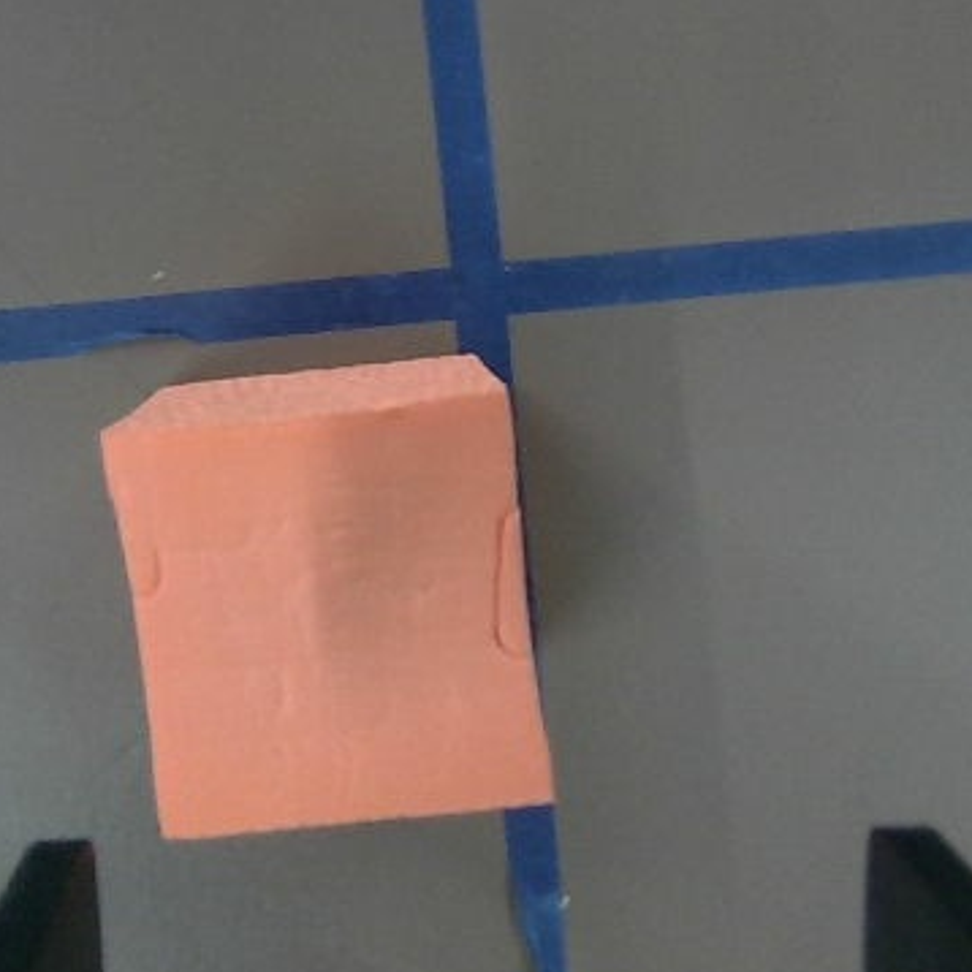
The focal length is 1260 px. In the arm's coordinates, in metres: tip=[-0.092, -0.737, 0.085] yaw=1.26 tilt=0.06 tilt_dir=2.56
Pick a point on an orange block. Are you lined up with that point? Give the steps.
Orange block: at (316, 519)
Going straight down, the gripper lands at: (461, 796)
Offset right in the image ≈ -0.020 m
Offset up in the image ≈ 0.042 m
Image right, in the arm's axes = (cos(yaw), sin(yaw)) = (cos(1.26), sin(1.26)) = (0.306, 0.952)
Image up, in the arm's axes = (-sin(yaw), cos(yaw)) = (-0.952, 0.306)
Move = offset right * image right + offset up * image up = -0.020 * (0.306, 0.952) + 0.042 * (-0.952, 0.306) = (-0.046, -0.006) m
Goal = tip + move = (-0.092, -0.737) + (-0.046, -0.006) = (-0.138, -0.743) m
Length of the move = sqrt((-0.046)^2 + (-0.006)^2) = 0.046 m
Lined up (within 0.02 m)? 0.046 >= 0.02, so no
